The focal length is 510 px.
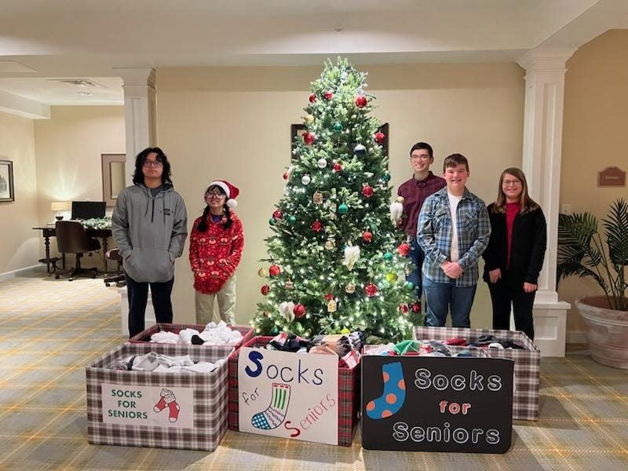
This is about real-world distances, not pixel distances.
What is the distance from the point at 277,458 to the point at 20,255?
669 cm

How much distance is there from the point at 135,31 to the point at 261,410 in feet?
9.45

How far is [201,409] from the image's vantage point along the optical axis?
7.57ft

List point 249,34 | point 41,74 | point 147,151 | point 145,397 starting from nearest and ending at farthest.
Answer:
point 145,397 < point 147,151 < point 249,34 < point 41,74

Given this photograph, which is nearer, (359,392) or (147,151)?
(359,392)

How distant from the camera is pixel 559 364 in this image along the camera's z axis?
3578mm

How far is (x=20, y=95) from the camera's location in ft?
22.9

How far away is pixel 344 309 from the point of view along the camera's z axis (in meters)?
3.23

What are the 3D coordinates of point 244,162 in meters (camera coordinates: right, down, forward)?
(-0.58, -0.60, 4.25)

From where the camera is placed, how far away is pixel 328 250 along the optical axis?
3.25 metres

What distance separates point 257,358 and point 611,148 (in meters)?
3.22

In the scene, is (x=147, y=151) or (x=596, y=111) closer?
(x=147, y=151)

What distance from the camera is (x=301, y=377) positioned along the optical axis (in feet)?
7.73

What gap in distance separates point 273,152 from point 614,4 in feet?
8.24

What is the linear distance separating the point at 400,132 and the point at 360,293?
1.53 meters

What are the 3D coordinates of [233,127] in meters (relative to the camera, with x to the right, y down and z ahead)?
(-0.66, -0.89, 4.23)

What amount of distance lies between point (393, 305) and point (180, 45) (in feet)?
7.96

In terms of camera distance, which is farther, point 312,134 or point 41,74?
point 41,74

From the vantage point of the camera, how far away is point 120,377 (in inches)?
91.7

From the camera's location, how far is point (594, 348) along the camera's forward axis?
3.59m

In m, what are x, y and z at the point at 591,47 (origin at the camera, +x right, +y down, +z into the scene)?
(2.10, -1.42, 3.88)

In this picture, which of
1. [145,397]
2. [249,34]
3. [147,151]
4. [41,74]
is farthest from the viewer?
[41,74]

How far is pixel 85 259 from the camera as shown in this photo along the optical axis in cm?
779
